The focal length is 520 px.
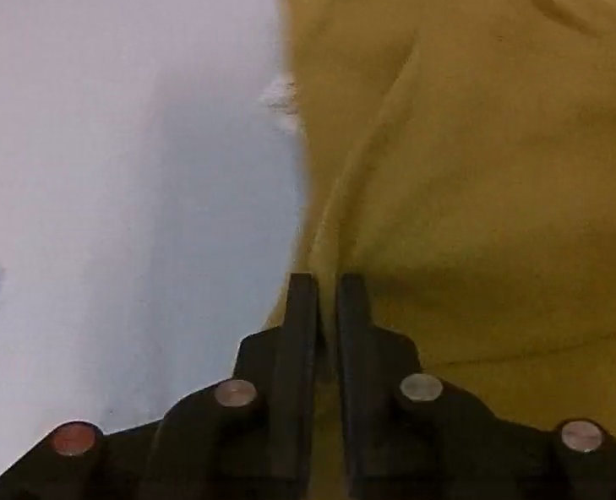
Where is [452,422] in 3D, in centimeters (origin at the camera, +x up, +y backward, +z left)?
(-2.6, -7.3, -2.1)

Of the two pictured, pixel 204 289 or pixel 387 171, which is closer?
pixel 387 171

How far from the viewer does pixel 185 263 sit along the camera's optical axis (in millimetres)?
162

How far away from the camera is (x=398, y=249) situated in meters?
0.127

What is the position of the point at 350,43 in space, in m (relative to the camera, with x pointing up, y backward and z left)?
(0.063, -0.150, -0.013)

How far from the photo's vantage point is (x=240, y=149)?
170mm

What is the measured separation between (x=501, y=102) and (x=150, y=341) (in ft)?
0.411

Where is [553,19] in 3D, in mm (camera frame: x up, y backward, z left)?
(68, -136, -76)

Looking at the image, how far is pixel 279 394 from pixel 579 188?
90mm

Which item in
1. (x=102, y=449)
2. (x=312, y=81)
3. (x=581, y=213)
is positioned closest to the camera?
(x=102, y=449)

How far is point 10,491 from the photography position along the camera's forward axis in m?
0.060

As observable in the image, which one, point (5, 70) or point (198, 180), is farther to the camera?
point (5, 70)

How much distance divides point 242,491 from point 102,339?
4.23 inches

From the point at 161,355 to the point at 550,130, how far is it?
130mm

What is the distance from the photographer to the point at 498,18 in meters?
0.135

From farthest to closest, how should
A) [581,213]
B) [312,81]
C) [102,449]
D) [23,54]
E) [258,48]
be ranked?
[23,54], [258,48], [312,81], [581,213], [102,449]

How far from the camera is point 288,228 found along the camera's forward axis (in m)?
0.158

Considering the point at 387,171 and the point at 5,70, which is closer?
the point at 387,171

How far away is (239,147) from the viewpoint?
170 mm

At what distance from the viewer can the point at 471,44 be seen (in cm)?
13.6

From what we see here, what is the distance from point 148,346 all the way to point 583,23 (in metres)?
0.168

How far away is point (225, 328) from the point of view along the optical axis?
154 millimetres

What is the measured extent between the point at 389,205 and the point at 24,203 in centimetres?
14.2
